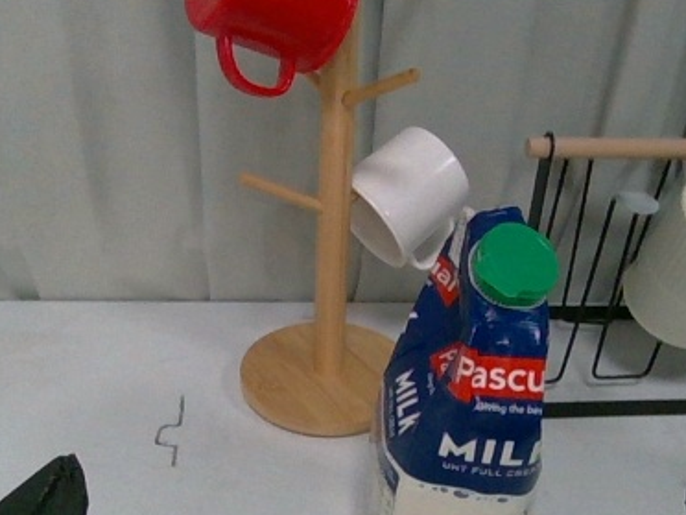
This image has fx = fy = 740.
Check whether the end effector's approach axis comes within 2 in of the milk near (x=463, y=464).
no
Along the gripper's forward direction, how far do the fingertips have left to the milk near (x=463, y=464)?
14.0 cm
